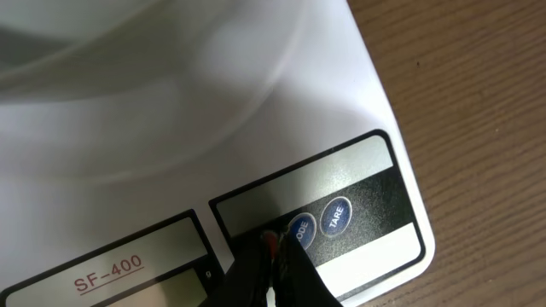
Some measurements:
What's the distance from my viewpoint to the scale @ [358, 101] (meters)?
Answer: Depth: 0.10 meters.
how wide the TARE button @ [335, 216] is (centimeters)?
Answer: It measures about 1 centimeter.
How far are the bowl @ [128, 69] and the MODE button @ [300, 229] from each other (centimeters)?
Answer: Straight line: 8 centimeters.
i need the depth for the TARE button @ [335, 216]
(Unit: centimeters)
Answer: Estimated at 10 centimeters.
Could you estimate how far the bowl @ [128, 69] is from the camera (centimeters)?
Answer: It's about 9 centimeters away.
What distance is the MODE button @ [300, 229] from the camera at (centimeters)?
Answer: Roughly 10 centimeters from the viewpoint.
